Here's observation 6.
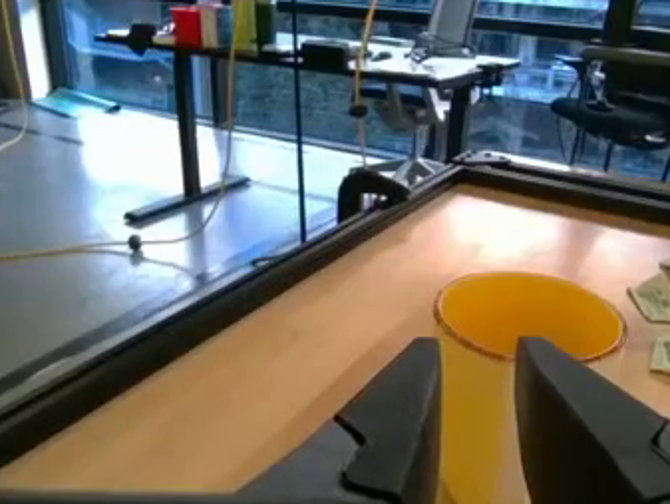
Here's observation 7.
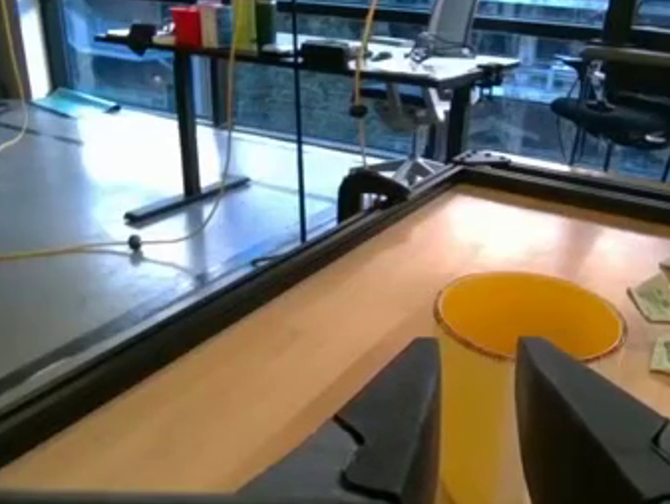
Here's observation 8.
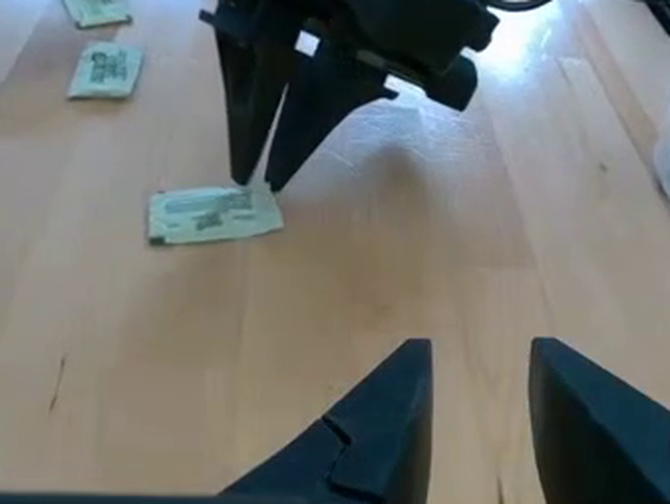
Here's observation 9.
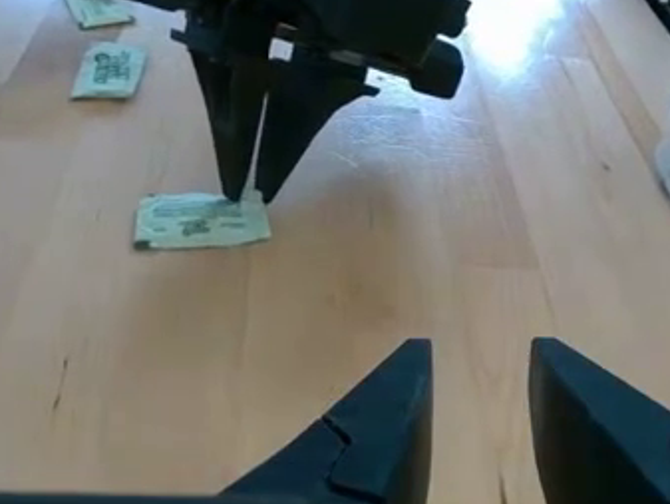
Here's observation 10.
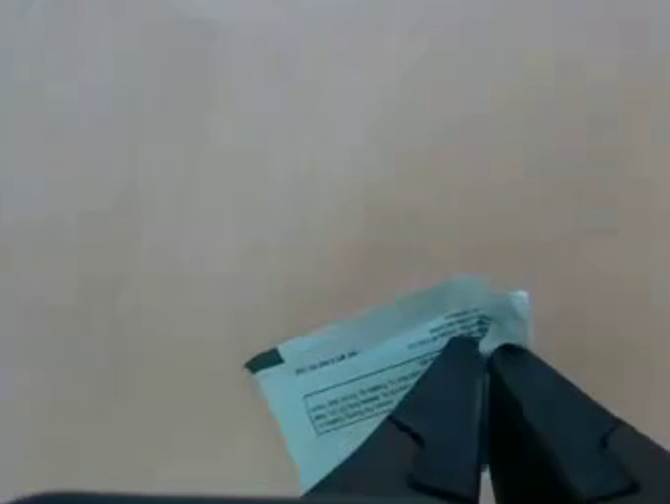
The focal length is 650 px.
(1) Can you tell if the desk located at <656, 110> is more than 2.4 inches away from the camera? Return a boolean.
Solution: true
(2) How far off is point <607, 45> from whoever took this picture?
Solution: approx. 5.2 inches
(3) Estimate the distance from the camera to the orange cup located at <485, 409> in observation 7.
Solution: approx. 10.3 inches
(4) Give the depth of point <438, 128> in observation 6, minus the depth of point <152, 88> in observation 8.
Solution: 91.3 inches
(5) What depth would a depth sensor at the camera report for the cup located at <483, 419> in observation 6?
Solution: approx. 10.4 inches
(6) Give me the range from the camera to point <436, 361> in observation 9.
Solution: approx. 10.8 inches
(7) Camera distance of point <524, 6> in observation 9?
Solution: approx. 20.4 inches
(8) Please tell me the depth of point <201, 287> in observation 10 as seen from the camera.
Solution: approx. 5.2 inches
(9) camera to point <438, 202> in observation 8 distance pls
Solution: approx. 13.5 inches
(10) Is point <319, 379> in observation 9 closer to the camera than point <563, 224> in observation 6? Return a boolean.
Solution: true
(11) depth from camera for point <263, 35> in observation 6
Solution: approx. 86.8 inches
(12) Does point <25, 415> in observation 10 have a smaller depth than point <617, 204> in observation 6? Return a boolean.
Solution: true
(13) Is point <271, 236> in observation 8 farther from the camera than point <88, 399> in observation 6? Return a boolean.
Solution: false
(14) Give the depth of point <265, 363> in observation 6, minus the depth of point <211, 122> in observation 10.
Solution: 11.5 inches
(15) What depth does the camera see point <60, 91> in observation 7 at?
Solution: approx. 175.5 inches
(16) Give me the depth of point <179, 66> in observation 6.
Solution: approx. 100.8 inches
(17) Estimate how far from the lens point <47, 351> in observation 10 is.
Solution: approx. 5.2 inches
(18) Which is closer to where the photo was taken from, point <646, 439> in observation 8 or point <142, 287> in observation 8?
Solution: point <646, 439> in observation 8
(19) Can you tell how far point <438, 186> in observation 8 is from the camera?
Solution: approx. 13.9 inches
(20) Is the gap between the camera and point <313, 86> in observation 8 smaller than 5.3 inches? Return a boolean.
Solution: false
